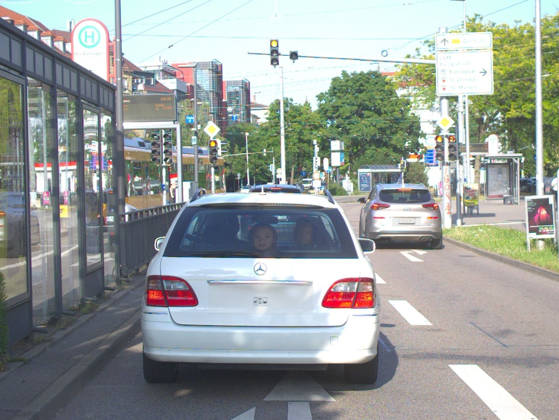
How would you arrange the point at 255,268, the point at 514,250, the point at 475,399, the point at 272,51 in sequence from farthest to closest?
the point at 272,51
the point at 514,250
the point at 475,399
the point at 255,268

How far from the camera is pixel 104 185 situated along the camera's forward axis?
14.0 m

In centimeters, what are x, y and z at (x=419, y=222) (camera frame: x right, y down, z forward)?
(340, 30, 2926)

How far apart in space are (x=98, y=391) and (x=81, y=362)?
0.72 m

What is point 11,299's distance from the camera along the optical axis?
28.8ft

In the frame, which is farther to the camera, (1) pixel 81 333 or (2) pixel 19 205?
(1) pixel 81 333

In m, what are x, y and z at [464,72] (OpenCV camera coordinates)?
(5.77, -4.25, 37.69)

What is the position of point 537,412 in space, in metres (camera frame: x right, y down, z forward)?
(1.78, 1.39, 8.34)

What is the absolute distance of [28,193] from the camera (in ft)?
32.7

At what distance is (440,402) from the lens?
8657mm

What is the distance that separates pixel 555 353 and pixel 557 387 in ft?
6.37

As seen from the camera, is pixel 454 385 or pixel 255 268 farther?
pixel 454 385

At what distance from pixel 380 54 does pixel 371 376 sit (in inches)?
1175

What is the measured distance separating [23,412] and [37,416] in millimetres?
124

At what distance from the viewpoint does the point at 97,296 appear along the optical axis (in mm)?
13063

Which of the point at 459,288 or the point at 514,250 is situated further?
the point at 514,250

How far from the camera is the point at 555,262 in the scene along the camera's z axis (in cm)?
2187

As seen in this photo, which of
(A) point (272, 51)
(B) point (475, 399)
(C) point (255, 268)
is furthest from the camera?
(A) point (272, 51)

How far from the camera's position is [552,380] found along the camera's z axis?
9.74 meters

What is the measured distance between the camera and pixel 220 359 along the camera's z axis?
8.11 metres

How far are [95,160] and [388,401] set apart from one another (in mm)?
5721

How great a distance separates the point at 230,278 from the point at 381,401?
5.05 ft

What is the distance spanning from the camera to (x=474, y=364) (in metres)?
10.6
